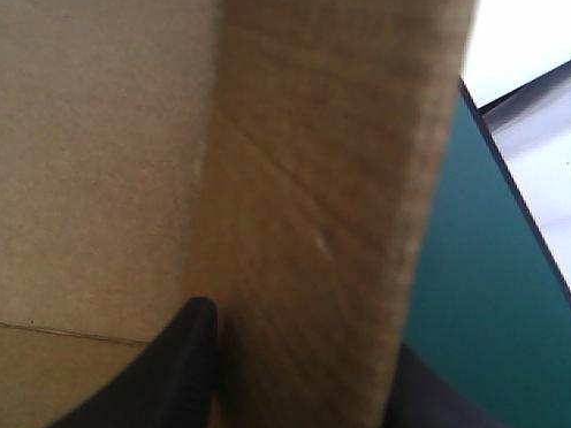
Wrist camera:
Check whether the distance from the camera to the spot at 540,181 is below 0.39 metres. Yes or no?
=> Yes.
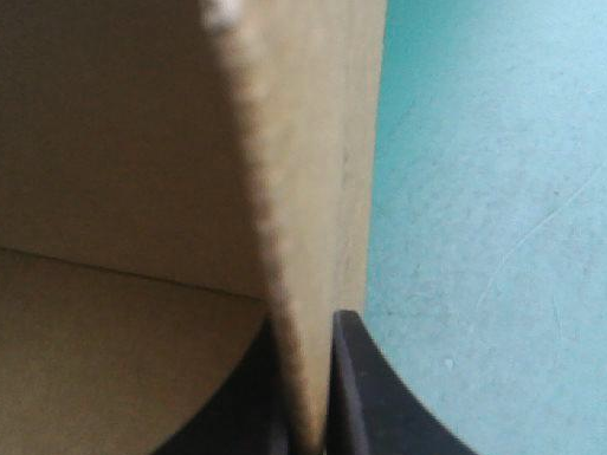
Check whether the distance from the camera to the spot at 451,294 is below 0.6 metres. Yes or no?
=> Yes.
